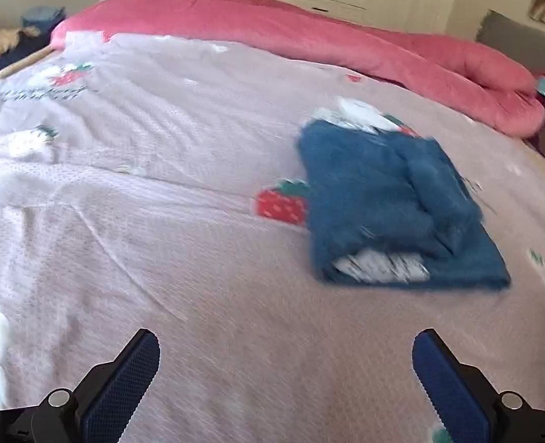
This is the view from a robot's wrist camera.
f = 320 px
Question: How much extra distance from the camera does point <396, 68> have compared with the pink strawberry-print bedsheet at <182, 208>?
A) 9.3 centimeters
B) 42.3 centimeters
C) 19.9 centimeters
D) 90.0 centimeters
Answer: B

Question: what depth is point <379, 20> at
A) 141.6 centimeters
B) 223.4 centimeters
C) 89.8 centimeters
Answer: B

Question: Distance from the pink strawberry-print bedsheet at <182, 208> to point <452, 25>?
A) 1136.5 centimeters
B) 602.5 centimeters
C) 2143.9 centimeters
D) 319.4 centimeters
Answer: D

